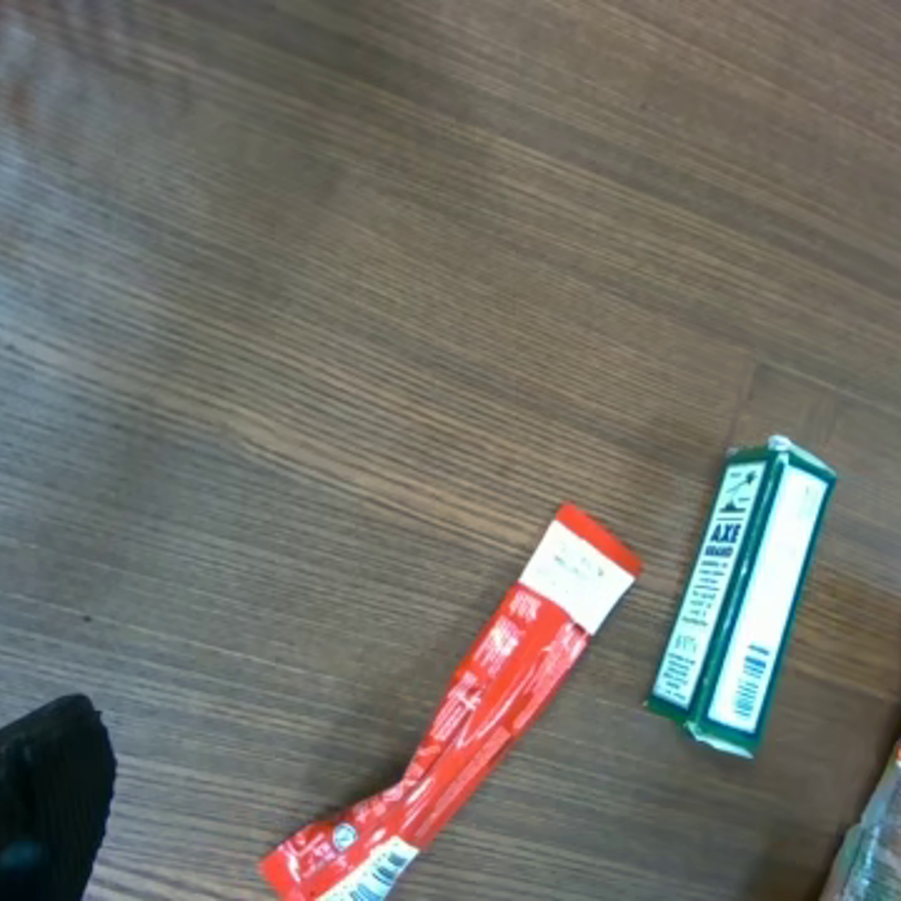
If the camera pans right, does the narrow green box at pixel column 712, row 689 leave the frame later or earlier than whatever is at the centre right now? later
If this photo were printed and then turned round through a full circle, which side would the narrow green box at pixel column 712, row 689 be on, left or right? right
